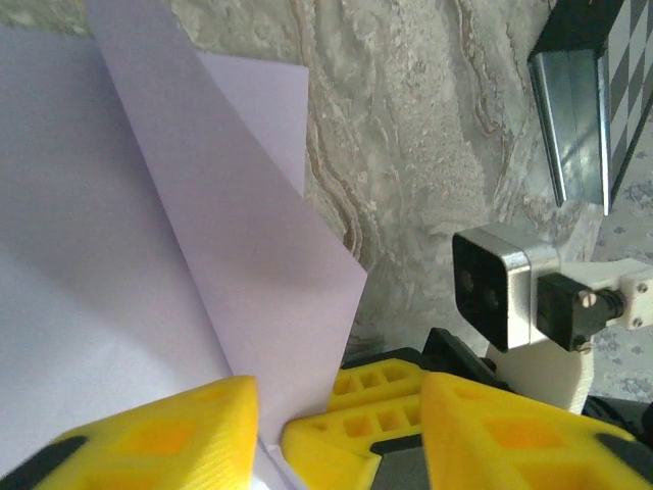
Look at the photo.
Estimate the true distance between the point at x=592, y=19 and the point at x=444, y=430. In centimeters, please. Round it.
28 cm
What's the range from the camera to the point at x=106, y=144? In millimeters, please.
98 mm
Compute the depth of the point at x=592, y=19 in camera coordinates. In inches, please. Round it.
10 in
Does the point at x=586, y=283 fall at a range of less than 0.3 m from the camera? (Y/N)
Y
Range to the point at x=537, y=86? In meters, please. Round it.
0.27 m
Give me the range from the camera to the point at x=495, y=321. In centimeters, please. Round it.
16 cm
